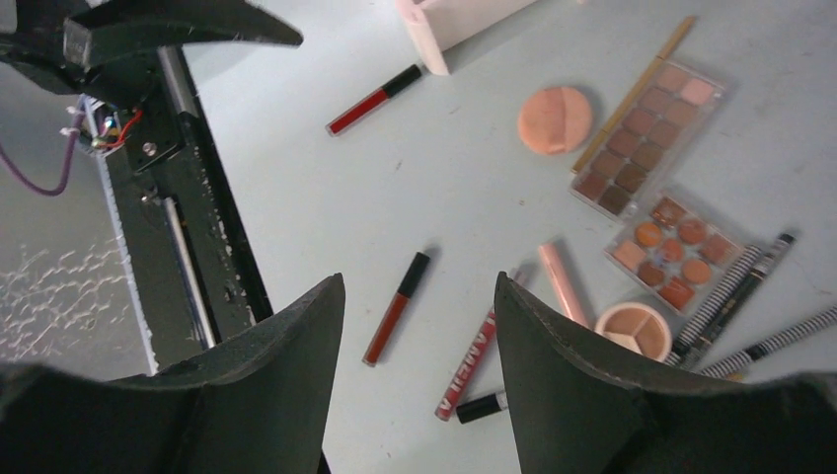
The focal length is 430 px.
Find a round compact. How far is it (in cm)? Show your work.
Position in the image: (633, 330)
Edge pixels: (606, 311), (669, 342)
Span in pixels = √((669 − 606)² + (342 − 311)²) = 70 px
Actual span ≈ 4.6 cm
Distance from the camera = focal length × actual span / span in pixels = 430 × 4.6 / 70 = 28.3 cm
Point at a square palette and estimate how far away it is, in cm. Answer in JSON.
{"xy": [673, 250], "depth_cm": 31.1}
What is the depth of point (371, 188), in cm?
39.3
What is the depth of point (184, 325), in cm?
42.1
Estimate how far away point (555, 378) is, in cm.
8.2
